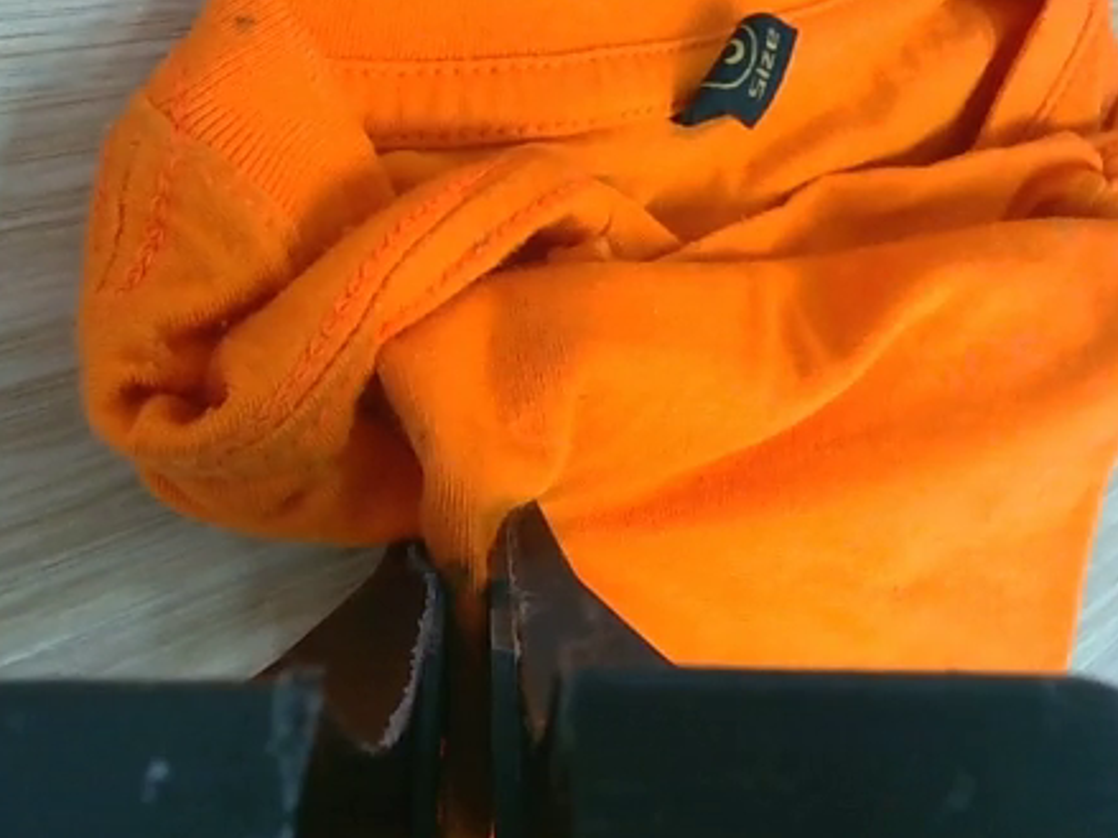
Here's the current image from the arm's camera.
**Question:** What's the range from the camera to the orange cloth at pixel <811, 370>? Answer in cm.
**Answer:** I'd say 15.3 cm.

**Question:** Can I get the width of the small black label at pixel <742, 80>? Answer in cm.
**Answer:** I'd say 1.0 cm.

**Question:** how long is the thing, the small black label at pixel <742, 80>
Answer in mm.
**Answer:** Estimated 17 mm.

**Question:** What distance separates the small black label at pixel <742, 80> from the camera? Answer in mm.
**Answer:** Maybe 147 mm.

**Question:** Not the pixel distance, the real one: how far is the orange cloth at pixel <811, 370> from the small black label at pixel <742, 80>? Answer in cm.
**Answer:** Somewhere around 4.5 cm.

